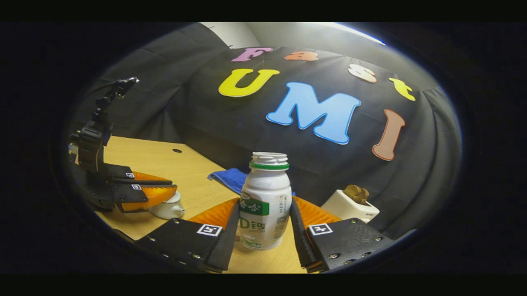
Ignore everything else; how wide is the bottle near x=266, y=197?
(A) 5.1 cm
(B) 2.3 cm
A

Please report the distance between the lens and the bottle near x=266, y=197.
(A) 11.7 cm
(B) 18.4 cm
A

